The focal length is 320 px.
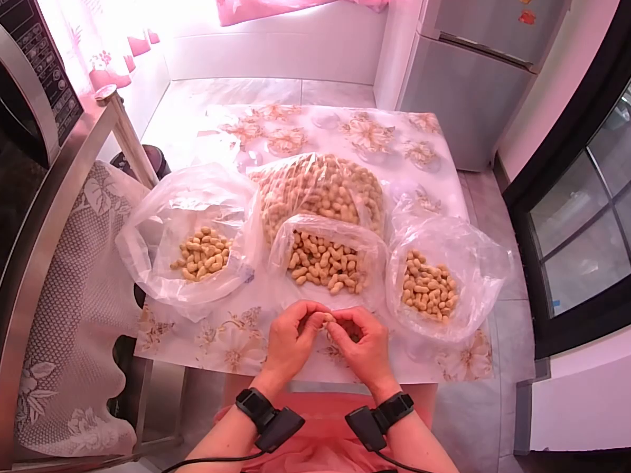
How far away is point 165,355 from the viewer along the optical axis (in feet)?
1.473

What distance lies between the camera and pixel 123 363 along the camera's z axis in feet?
1.819

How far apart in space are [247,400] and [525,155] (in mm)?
1449

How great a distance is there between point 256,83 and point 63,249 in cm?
159.3

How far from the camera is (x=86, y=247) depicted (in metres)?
0.374

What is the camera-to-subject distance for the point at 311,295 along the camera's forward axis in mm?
524

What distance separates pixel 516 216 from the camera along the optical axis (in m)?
1.304

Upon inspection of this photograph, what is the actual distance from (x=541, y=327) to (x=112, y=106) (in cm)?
156.1

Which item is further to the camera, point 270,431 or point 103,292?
point 103,292

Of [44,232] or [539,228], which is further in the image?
[539,228]

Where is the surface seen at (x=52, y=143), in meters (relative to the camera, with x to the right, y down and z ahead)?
(-0.292, -0.112, 0.265)

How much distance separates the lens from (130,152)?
0.479 m

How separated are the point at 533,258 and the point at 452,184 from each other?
0.837 m

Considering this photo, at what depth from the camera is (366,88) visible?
5.556 feet

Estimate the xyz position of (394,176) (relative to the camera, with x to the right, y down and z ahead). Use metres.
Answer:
(0.170, -0.129, 0.674)

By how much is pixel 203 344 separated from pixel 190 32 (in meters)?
1.528

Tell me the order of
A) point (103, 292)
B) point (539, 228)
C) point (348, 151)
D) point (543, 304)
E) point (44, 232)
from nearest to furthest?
point (44, 232) → point (103, 292) → point (348, 151) → point (543, 304) → point (539, 228)

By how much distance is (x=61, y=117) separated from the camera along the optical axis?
0.962 ft

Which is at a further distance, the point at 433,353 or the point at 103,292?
the point at 433,353

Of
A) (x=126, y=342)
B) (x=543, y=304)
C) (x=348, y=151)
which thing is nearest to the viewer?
(x=126, y=342)

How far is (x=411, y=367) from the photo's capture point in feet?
1.562

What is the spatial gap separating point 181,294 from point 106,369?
0.190m

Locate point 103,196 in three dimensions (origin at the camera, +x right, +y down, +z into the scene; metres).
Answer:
(-0.330, -0.067, 0.427)
